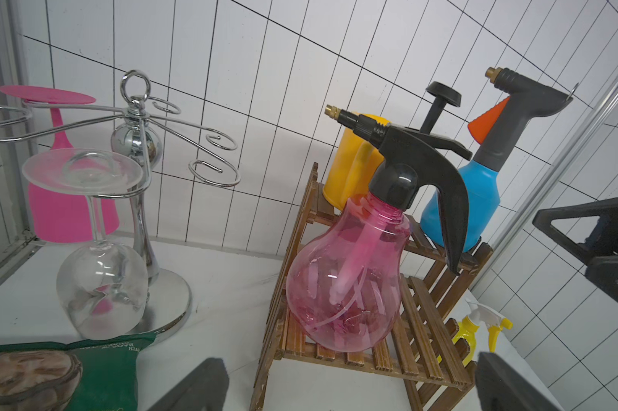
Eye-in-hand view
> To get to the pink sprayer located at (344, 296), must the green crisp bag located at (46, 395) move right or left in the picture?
Right.
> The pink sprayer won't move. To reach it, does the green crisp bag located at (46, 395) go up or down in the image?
Up.
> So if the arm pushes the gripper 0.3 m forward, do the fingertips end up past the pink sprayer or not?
Yes.
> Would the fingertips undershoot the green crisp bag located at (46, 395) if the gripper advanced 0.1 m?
No.
